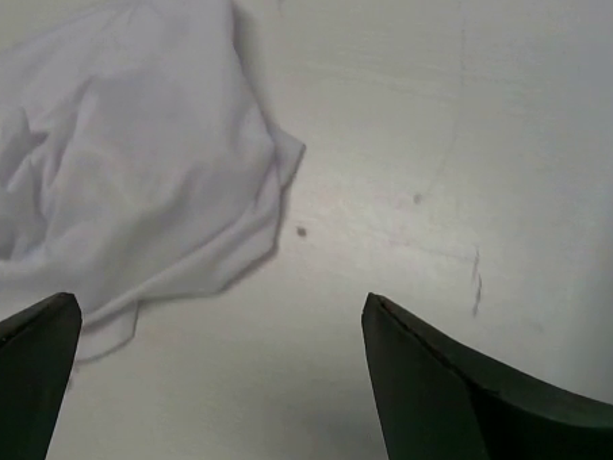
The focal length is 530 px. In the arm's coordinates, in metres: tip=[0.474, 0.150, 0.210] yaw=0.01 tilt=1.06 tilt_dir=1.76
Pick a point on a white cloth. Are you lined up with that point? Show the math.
White cloth: pixel (123, 173)
Where the gripper would land if it went straight down: (326, 314)
Gap right in the picture ≈ -0.111 m
Gap up in the picture ≈ 0.082 m
Picture right, in the arm's axes = (cos(yaw), sin(yaw)) = (cos(0.01), sin(0.01)) = (1.000, 0.010)
Picture up, in the arm's axes = (-sin(yaw), cos(yaw)) = (-0.010, 1.000)
Move = gap right × picture right + gap up × picture up = -0.111 × (1.000, 0.010) + 0.082 × (-0.010, 1.000) = (-0.112, 0.081) m
New position = tip + move = (0.474, 0.150) + (-0.112, 0.081) = (0.362, 0.231) m
Distance to move = √((-0.112)² + 0.081²) = 0.138 m
Lined up (within 0.02 m)? 0.138 ≥ 0.02, so no
